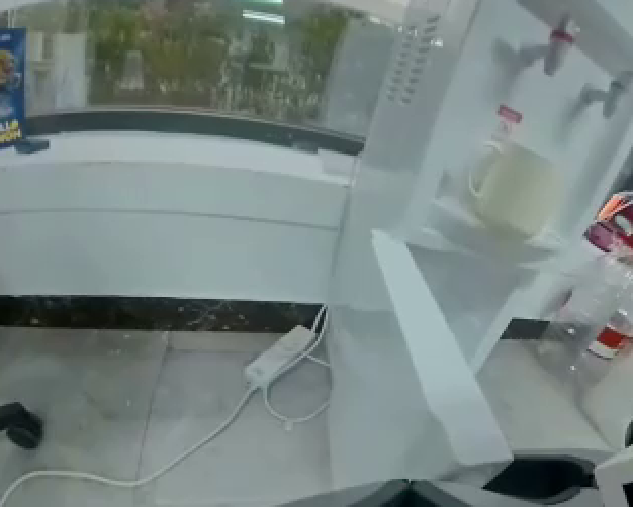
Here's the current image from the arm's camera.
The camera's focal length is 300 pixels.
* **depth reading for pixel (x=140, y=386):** 22.8 inches
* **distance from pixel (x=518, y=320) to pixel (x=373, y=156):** 29.8 inches
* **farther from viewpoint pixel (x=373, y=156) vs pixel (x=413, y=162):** Pixel (x=373, y=156)
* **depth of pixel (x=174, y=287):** 26.6 inches
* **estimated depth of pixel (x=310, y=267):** 27.0 inches
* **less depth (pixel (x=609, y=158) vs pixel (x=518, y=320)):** Pixel (x=609, y=158)
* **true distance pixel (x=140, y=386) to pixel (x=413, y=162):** 25.2 inches
